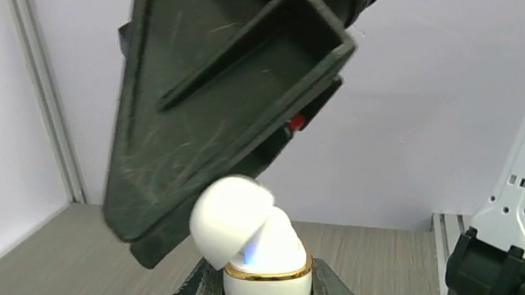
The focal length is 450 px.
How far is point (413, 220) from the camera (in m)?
0.811
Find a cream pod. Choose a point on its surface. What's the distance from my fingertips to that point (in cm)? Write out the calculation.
Where the fingertips would meet: at (267, 266), depth ≈ 14.9 cm
Cream pod: at (244, 234), depth ≈ 11.1 cm
Forward = object depth − fingertip depth = 11.1 − 14.9 = -3.8 cm
Right of the fingertips ≈ -0.5 cm
Down from the fingertips ≈ -1.3 cm
Straight-line distance = √(forward² + right² + down²) = √((-3.8)² + (-0.5)² + (-1.3)²) = 4.0 cm
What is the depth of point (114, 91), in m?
0.827
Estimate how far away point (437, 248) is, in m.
0.708
